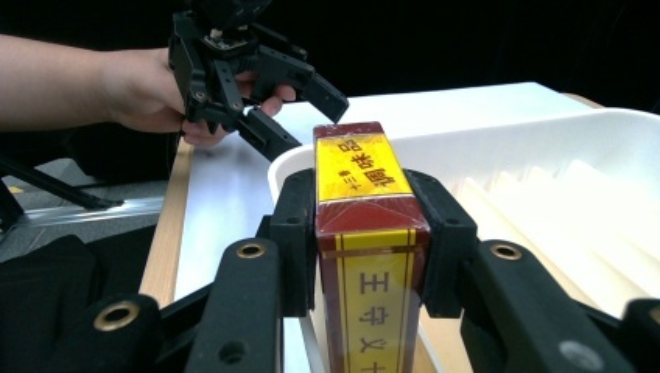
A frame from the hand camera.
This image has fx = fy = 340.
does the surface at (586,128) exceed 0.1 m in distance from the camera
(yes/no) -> Yes
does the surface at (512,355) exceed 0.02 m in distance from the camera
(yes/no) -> Yes
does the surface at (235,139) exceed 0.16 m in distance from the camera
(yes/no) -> Yes
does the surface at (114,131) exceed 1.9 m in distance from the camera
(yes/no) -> No
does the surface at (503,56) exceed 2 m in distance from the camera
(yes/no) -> No
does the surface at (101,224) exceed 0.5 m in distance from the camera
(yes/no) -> Yes
